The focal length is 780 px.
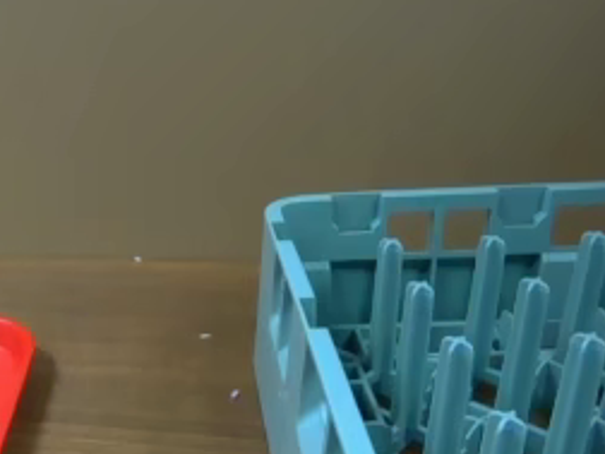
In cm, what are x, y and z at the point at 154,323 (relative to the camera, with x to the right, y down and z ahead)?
(-10.3, 6.7, 53.6)

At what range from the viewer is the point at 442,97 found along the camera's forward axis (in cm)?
60.4

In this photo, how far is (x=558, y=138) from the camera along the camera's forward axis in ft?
2.028

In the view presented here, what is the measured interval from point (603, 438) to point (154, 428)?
0.711 ft

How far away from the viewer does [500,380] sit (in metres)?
0.415

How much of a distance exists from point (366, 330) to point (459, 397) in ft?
0.502

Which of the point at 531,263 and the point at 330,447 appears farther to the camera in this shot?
the point at 531,263

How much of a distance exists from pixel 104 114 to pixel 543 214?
0.316 metres

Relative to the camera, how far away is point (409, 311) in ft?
1.295

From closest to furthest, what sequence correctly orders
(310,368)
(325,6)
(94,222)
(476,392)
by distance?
(310,368) < (476,392) < (325,6) < (94,222)

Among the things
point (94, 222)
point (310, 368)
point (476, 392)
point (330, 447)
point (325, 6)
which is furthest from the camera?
point (94, 222)

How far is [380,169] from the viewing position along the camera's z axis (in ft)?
2.039

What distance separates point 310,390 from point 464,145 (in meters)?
0.331

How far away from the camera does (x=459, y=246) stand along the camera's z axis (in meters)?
0.505

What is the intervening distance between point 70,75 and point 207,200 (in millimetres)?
145

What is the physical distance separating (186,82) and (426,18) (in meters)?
0.173

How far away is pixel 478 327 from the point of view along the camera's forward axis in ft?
1.511

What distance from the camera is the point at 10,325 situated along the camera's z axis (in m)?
0.484

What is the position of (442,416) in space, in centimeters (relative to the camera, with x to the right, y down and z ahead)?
(5.7, 8.0, 34.5)

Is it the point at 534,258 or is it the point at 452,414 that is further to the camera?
the point at 534,258

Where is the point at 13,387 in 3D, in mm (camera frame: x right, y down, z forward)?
(-167, 94, 427)

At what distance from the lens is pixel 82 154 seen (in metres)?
0.607

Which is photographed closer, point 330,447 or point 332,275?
point 330,447
